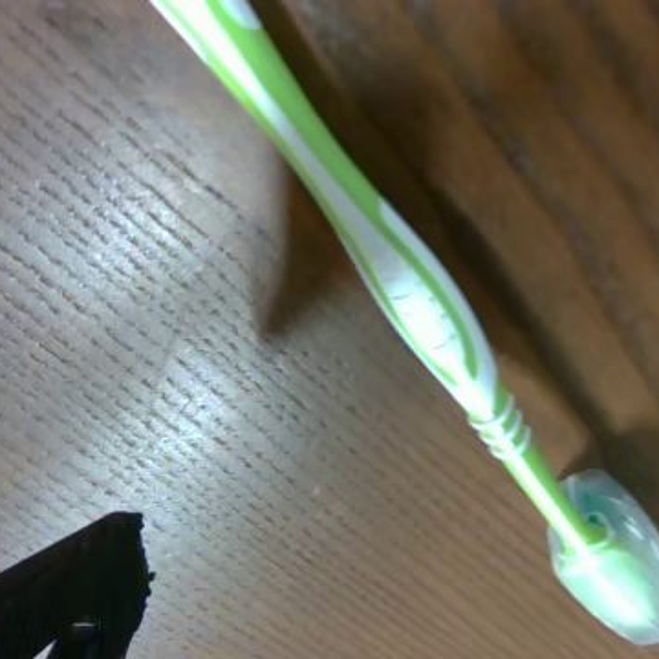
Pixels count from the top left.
hand lateral shift for the green toothbrush at <615, 566>: Right by 40 millimeters
the green toothbrush at <615, 566> depth: 117 millimeters
wrist frame vert delta from the gripper axis to the green toothbrush at <615, 566>: Down by 21 millimeters
